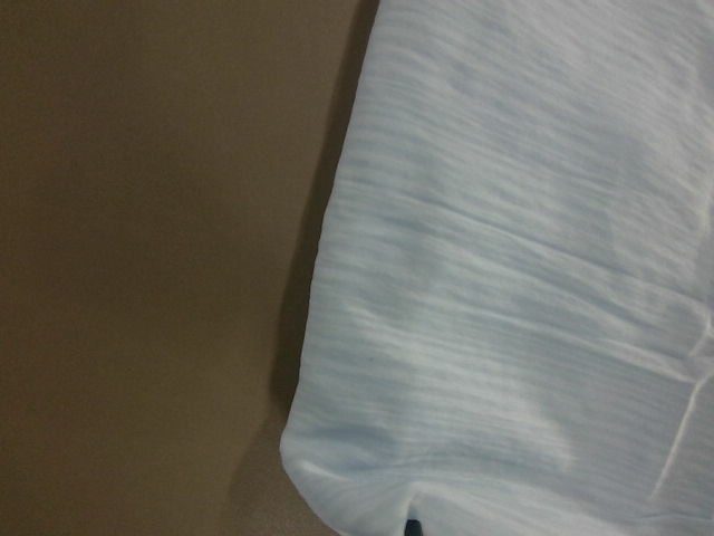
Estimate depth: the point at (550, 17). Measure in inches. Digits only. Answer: 7.4
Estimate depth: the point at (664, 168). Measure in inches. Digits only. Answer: 7.9
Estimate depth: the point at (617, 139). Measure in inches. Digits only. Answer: 7.6
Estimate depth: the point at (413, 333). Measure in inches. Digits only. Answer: 6.9
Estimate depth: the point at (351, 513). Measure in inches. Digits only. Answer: 5.9
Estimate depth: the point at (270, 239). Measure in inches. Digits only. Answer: 6.7
